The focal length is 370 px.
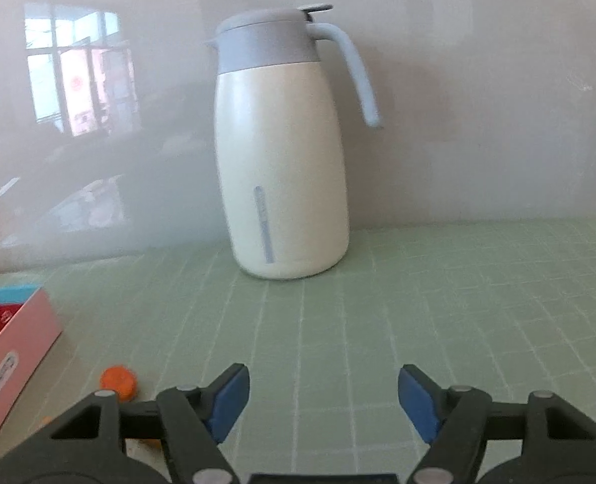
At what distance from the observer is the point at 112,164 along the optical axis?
484mm

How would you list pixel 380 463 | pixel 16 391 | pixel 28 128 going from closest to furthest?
pixel 380 463 < pixel 16 391 < pixel 28 128

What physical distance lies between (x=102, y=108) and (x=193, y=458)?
0.521 meters

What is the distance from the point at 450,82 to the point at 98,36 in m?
0.468

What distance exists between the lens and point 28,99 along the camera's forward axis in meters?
0.445

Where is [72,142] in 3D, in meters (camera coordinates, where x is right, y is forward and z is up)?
(-0.335, 0.473, 0.156)

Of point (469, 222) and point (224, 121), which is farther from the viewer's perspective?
point (469, 222)

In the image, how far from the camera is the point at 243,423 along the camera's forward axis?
9.00 inches

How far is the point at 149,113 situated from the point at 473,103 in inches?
16.30

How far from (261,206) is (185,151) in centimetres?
18.6

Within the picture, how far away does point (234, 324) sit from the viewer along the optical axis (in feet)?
1.086

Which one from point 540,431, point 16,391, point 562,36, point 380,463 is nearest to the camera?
point 540,431

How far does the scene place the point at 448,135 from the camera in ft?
1.433

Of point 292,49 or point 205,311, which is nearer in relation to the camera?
point 292,49

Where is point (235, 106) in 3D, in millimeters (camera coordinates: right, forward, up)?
(-59, 335, 128)

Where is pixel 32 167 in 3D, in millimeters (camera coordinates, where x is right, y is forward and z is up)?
(-429, 490, 133)

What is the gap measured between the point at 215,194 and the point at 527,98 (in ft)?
1.429

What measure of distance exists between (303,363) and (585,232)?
428 millimetres

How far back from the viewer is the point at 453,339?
274 mm

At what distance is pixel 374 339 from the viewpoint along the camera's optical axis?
289 millimetres

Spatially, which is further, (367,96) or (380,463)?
(367,96)

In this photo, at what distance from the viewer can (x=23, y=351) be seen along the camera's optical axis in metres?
0.281

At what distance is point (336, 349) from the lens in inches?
11.23
